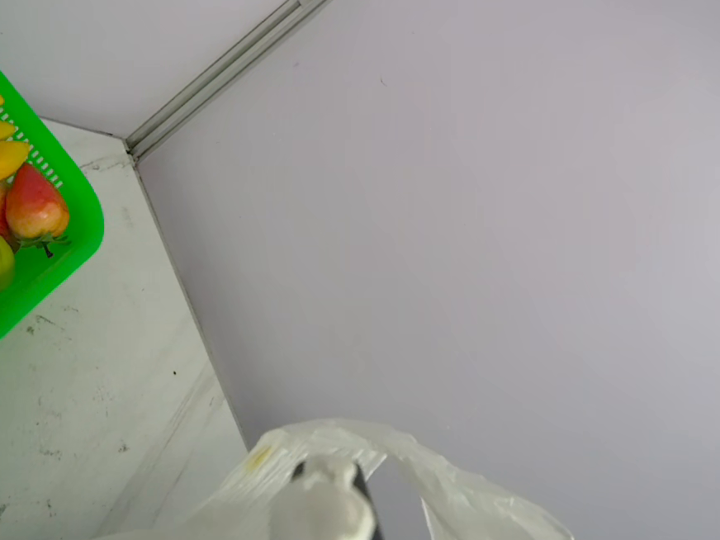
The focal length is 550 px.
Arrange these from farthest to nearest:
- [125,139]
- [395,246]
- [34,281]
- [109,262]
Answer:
1. [125,139]
2. [395,246]
3. [109,262]
4. [34,281]

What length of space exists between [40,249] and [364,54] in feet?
1.566

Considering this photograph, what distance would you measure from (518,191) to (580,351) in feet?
0.621

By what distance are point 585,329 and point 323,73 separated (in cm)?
46.9

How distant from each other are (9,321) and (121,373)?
22.3 centimetres

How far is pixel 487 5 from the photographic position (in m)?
0.707

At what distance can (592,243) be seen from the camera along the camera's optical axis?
68.2 cm

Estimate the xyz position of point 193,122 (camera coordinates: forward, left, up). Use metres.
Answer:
(0.861, 0.270, 0.224)

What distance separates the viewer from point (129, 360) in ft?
2.141

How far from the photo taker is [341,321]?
791 millimetres

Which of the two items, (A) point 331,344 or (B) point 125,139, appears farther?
(B) point 125,139

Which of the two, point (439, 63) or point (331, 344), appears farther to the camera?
point (331, 344)

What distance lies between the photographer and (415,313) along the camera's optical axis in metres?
0.757

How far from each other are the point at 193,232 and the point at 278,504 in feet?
2.674

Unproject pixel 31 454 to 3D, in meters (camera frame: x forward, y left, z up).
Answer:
(0.503, 0.289, -0.147)

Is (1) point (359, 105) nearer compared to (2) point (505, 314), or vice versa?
(2) point (505, 314)

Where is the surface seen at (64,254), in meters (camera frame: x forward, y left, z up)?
(0.508, 0.275, 0.015)

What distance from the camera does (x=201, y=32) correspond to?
0.744m

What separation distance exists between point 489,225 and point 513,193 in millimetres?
48

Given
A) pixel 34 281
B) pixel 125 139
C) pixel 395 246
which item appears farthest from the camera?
pixel 125 139

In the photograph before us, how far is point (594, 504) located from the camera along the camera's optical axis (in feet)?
2.288

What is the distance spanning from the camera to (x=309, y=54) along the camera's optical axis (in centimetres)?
79.2

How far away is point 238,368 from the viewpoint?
84.7 cm
